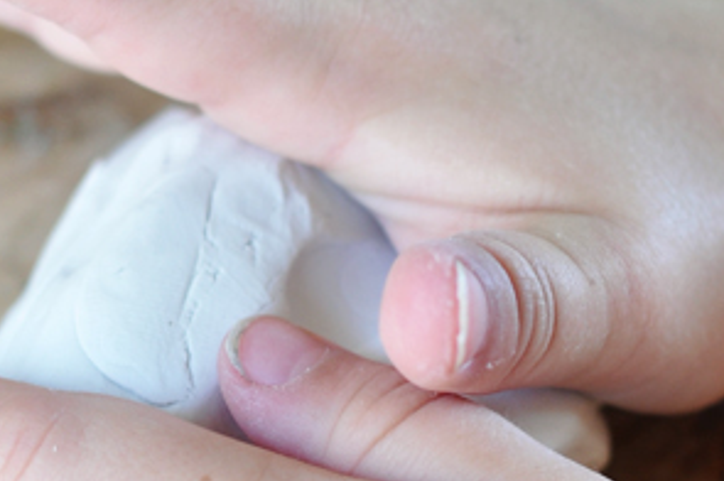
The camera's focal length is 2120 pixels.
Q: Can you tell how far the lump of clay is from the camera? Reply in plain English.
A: About 24.9 centimeters from the camera.
